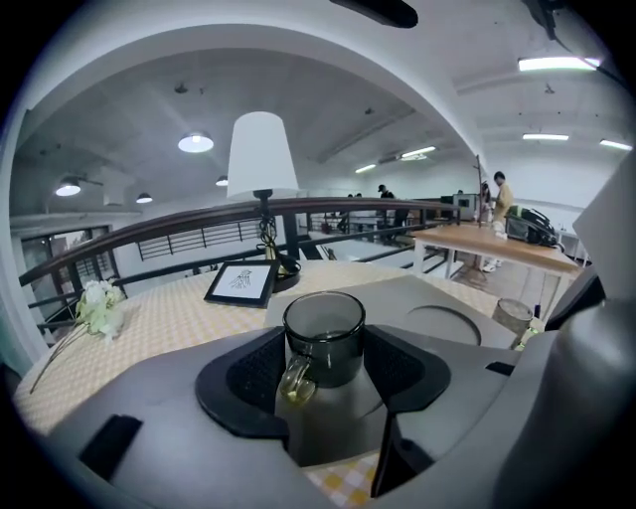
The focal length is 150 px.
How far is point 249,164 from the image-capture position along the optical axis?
0.234 m

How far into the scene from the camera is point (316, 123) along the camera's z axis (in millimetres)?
3142

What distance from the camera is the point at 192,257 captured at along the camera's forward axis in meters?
4.080

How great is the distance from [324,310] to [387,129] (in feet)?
16.084

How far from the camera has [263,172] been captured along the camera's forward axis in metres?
0.241

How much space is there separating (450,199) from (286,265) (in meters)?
3.337

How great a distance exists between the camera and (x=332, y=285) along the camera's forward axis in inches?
13.02

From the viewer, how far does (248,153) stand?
23.2 centimetres

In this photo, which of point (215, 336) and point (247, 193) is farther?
point (247, 193)

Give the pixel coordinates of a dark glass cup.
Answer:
(323, 339)

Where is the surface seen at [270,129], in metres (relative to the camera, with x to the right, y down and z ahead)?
(-0.101, -0.242, 0.241)

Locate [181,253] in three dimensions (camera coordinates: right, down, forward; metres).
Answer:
(-4.602, 0.019, 3.891)

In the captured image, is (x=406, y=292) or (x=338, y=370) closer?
(x=338, y=370)

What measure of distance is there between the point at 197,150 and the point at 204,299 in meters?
2.548

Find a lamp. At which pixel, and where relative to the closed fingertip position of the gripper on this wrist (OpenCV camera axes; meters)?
(260, 160), offset (-0.119, -0.220, 0.128)

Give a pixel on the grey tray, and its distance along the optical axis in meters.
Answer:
(437, 299), 0.158 meters

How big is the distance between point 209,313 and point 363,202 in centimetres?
87.4

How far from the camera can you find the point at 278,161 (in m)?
0.256

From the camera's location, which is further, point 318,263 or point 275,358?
point 318,263

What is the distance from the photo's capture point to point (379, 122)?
119.03 inches
